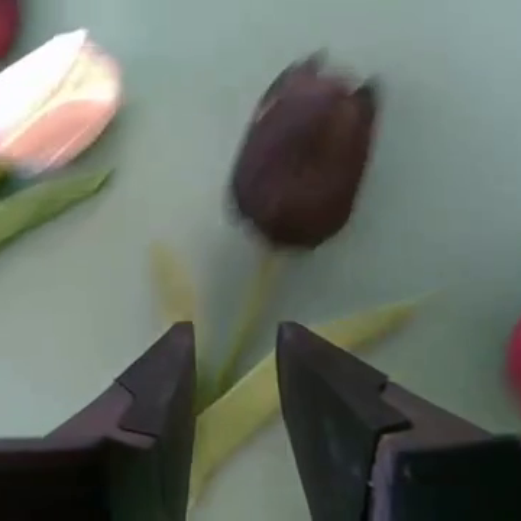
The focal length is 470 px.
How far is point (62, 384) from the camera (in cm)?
19.1
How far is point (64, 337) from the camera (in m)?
0.19
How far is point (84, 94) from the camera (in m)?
0.15
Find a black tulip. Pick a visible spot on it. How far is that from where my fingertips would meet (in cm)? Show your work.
Where the fingertips would meet: pixel (247, 340), depth ≈ 10.9 cm
Black tulip: pixel (304, 149), depth ≈ 11.0 cm
Ahead = object depth - fingertip depth = 11.0 - 10.9 = 0.1 cm
Right of the fingertips ≈ 1.4 cm
Down from the fingertips ≈ -4.4 cm
Straight-line distance = √(ahead² + right² + down²) = √(0.1² + 1.4² + (-4.4)²) = 4.6 cm
